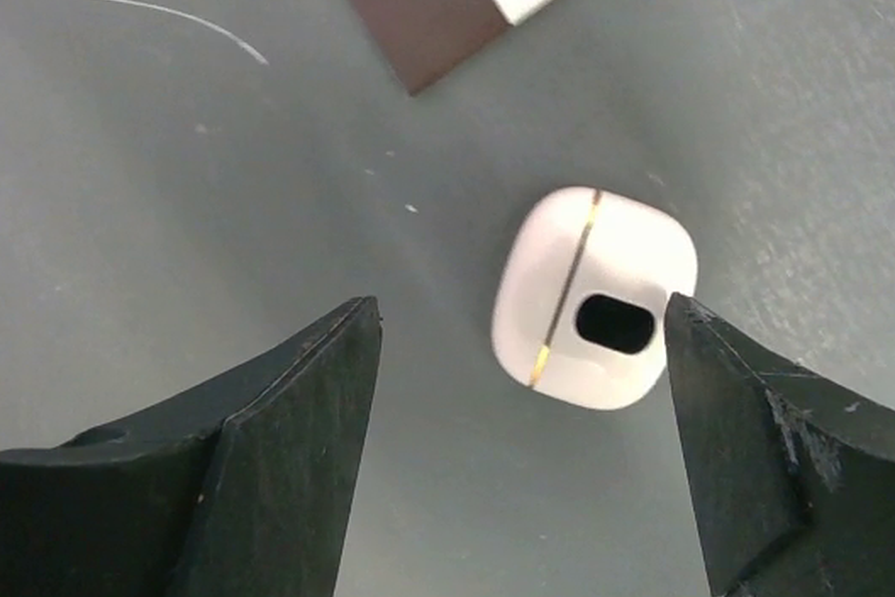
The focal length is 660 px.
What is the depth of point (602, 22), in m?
0.16
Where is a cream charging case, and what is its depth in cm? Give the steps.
Location: (599, 262)
Opposite edges: (555, 398), (629, 201)
Apparent size = √((629 - 555)² + (398 - 201)²) = 210 px
True size ≈ 5.2 cm
Depth = focal length × true size / apparent size = 660 × 5.2 / 210 = 16.3 cm
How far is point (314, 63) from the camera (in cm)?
17.6
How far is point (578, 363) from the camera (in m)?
0.16
